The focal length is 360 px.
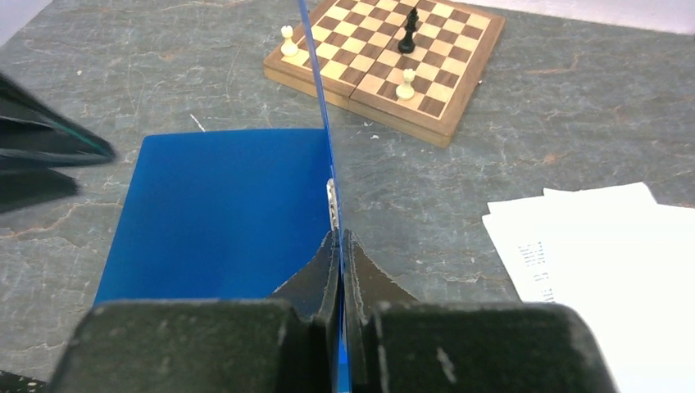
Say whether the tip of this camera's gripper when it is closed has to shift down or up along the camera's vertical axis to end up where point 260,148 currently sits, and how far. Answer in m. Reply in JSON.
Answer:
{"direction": "up", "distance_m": 0.081}

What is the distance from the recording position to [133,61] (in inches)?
21.17

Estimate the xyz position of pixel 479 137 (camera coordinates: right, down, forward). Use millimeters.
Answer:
(181, -82, 477)

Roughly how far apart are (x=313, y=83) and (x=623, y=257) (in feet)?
1.414

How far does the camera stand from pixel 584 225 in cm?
41.1

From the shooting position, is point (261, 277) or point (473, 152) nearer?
point (261, 277)

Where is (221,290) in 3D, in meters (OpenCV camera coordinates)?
(-0.128, 0.095, 0.364)

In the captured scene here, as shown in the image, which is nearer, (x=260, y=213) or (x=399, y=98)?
(x=260, y=213)

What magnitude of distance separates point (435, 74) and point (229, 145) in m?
0.302

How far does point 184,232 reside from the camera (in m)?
0.395

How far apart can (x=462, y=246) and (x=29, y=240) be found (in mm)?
480

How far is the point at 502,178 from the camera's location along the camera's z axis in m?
0.444

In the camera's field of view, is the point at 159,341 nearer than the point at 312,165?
Yes

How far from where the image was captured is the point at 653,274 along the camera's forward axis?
15.07 inches

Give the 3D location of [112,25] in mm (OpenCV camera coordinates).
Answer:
(-387, -286, 581)

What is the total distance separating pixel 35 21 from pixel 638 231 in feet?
3.060

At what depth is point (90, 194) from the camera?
1.371ft

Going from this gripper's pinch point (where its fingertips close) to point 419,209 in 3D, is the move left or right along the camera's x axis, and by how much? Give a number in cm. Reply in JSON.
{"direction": "right", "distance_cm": 8.8}

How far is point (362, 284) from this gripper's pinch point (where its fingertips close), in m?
0.062

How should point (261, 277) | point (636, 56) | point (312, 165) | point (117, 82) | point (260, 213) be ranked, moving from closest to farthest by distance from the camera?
point (261, 277), point (260, 213), point (312, 165), point (117, 82), point (636, 56)

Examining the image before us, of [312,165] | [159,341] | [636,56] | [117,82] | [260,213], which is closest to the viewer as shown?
[159,341]

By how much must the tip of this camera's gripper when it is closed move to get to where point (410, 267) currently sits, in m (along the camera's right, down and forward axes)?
(0.071, 0.058, 0.232)

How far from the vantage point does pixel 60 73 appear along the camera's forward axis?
1.713 ft

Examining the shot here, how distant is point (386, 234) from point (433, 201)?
0.245 ft

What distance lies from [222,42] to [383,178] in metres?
0.357

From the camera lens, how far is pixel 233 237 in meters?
0.394

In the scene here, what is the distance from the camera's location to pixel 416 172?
0.445m
